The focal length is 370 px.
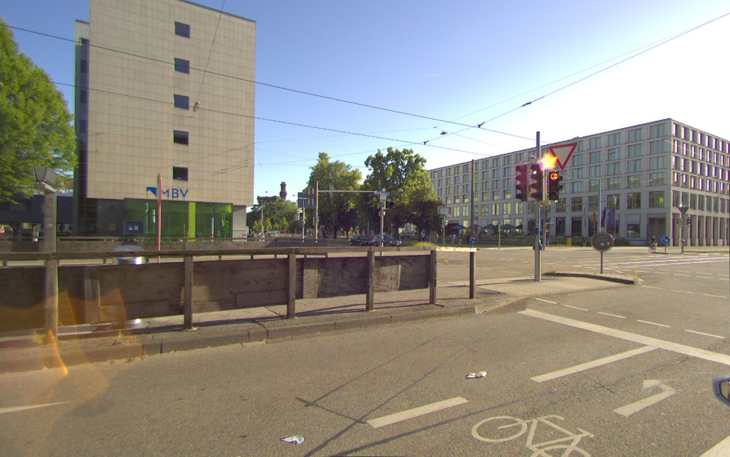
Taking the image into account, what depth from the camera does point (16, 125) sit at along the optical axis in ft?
73.0

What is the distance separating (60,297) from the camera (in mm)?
4375

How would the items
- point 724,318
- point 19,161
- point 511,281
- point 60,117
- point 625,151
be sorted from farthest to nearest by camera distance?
point 625,151
point 60,117
point 19,161
point 511,281
point 724,318

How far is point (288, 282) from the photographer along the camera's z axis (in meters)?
5.72

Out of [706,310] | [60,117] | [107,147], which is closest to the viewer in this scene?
[706,310]

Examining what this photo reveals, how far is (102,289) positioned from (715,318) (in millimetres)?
9859

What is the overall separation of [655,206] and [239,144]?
75382 millimetres

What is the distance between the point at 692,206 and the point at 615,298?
297ft

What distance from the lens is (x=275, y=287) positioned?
18.4 feet

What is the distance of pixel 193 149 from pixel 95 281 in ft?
117

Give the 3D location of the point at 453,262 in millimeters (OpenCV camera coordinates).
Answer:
(4037, 1435, 17615)

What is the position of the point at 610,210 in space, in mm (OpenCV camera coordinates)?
(46818, -3791, 72381)

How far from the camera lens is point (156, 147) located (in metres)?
34.7

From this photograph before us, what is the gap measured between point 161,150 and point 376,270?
3516cm

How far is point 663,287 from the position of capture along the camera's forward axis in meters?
10.3

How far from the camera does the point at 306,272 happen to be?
5899 mm

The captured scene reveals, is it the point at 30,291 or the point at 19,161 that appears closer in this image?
the point at 30,291

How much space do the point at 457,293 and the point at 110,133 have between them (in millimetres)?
36116

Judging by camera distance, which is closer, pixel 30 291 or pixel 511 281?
pixel 30 291

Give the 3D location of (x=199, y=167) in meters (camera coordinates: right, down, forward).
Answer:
(-16.47, -5.93, 36.54)

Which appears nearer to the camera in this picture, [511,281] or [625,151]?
[511,281]

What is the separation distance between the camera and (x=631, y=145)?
75.0m

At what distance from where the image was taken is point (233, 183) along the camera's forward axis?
3821 centimetres
